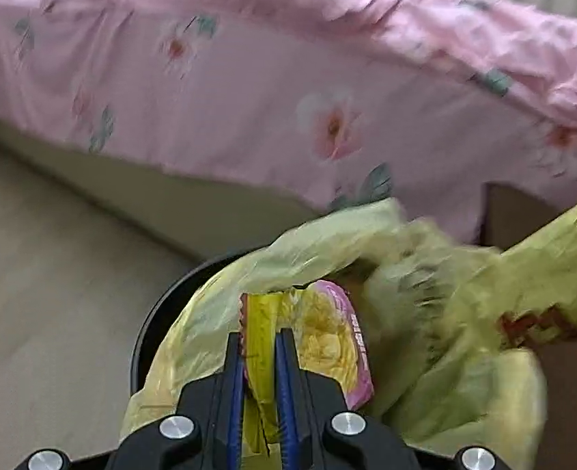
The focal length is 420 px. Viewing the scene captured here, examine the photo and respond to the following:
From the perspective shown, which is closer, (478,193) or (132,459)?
(132,459)

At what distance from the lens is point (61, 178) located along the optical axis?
1028mm

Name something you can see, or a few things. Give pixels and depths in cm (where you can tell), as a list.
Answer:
- dark bin [151, 315]
- thin yellow-and-pink wrapper [315, 343]: 12.9 cm
- bag [451, 356]

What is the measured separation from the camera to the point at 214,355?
0.201 metres

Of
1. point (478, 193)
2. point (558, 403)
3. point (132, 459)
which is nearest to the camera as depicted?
point (132, 459)

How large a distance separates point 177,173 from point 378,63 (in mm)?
445

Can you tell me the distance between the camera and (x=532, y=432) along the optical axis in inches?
6.91

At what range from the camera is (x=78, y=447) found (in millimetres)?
591

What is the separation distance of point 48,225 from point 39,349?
382mm

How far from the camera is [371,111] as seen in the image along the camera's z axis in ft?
1.817

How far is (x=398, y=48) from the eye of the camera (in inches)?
19.19

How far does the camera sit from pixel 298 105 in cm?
60.2

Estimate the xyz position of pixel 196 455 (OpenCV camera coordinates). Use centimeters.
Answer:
(-1.7, 4.2, 7.0)

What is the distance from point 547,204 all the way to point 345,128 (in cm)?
29.8

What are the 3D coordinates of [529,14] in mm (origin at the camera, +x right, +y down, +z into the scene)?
(337, -301, 449)

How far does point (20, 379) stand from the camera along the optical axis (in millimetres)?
653

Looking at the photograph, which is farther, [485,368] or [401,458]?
[485,368]

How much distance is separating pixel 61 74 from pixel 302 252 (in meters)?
0.864
